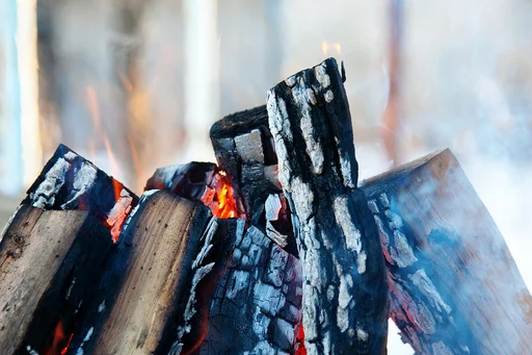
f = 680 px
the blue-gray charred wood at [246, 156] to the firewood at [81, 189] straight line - 17.1 cm.
